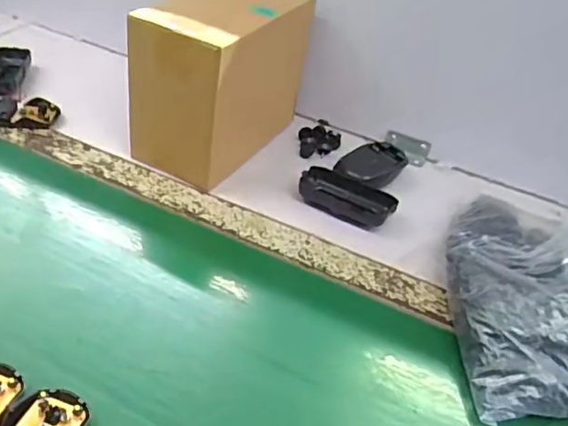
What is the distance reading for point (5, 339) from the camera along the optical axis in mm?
422

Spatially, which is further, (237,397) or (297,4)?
(297,4)

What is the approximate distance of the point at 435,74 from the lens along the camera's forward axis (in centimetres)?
95.6

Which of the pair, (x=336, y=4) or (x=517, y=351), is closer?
(x=517, y=351)

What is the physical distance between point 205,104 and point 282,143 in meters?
0.198

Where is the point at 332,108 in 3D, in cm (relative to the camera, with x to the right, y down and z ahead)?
(8.9, -19.9, 113.5)

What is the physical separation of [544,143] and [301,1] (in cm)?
37.7

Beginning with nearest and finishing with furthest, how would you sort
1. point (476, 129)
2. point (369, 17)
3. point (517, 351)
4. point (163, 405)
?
point (163, 405), point (517, 351), point (476, 129), point (369, 17)

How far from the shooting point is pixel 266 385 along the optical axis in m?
0.438

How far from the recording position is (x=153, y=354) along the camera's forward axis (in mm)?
439

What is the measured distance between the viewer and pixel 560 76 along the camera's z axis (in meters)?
0.766

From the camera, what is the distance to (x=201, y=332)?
1.538 ft

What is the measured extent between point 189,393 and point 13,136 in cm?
43.7

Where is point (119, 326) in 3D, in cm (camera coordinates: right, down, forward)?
(-14.8, 10.1, 45.9)

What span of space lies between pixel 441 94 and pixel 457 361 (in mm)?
556

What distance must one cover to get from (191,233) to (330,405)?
240 millimetres

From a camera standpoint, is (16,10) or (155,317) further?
(16,10)

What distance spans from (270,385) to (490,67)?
0.633 meters

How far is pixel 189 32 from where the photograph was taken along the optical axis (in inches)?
21.54

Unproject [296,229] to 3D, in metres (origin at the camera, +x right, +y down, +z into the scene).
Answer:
(0.011, 0.021, 0.609)

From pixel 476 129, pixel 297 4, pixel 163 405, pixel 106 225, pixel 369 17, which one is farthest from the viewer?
pixel 369 17

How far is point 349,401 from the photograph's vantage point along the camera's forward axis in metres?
0.440

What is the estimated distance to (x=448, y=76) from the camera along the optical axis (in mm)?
934
